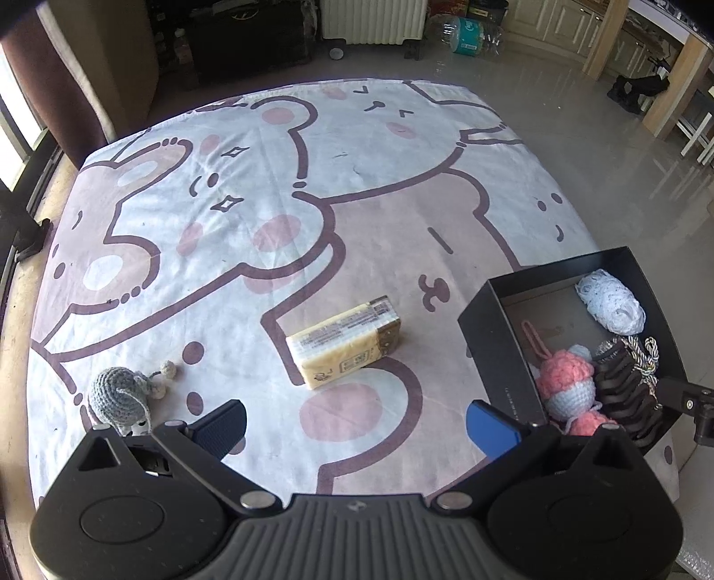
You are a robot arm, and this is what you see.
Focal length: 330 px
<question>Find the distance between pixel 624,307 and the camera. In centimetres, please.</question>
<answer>24.0 centimetres</answer>
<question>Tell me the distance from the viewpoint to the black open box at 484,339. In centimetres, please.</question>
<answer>24.0 centimetres</answer>
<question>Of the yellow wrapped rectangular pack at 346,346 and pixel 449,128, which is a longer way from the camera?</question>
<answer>pixel 449,128</answer>
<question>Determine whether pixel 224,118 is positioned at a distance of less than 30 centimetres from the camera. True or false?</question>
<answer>false</answer>
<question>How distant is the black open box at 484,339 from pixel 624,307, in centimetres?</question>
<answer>15.8 centimetres</answer>
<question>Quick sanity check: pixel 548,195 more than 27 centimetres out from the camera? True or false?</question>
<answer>true</answer>
